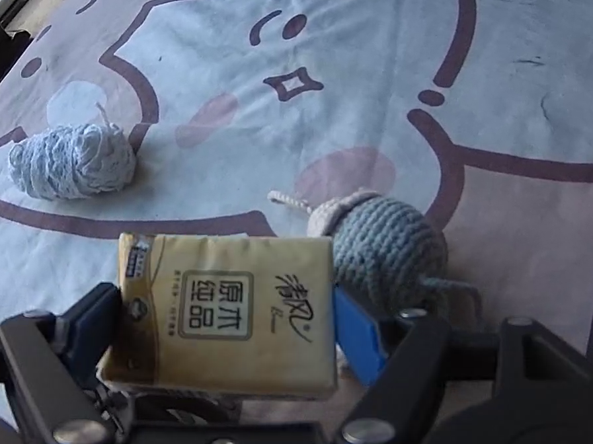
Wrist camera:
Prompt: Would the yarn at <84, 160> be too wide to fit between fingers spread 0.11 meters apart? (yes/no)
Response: no

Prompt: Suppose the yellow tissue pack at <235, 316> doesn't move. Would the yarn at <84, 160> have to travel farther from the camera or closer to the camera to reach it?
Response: closer

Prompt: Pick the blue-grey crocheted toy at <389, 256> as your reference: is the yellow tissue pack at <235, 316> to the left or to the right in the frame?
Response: left

